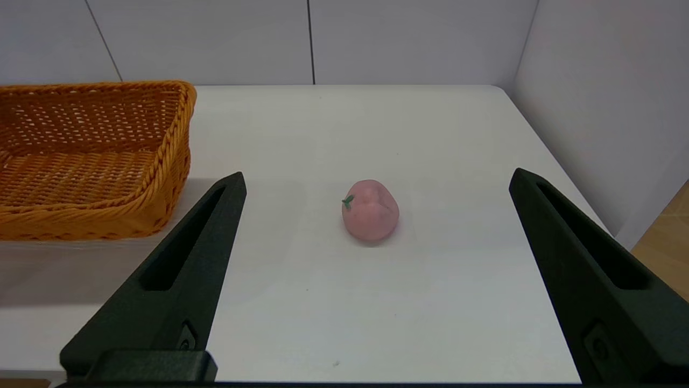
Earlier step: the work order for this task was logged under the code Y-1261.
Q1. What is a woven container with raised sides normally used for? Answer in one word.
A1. Storage

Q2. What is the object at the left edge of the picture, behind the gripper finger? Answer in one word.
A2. Basket

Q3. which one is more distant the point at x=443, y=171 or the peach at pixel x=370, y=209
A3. point at x=443, y=171

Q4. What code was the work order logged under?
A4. The work order was logged under the code Y-1261.

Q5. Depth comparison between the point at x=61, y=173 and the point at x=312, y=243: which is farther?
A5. point at x=61, y=173

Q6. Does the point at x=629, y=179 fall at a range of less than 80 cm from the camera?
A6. Yes

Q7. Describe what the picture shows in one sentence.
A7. Two dark gripper fingers reach over a white table that holds a pink, fruit-like object with a small green leaf and an orange-brown woven basket.

